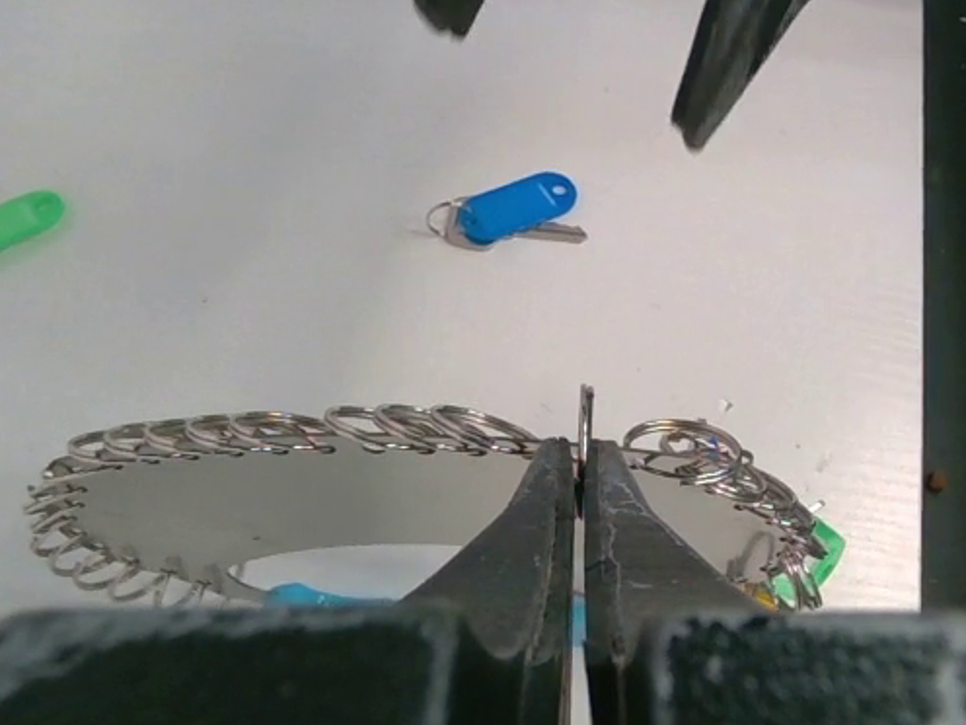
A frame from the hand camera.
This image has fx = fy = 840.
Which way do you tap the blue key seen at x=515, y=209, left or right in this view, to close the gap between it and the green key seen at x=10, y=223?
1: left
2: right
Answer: 1
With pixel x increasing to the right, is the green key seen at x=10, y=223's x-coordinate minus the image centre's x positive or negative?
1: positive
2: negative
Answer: 2
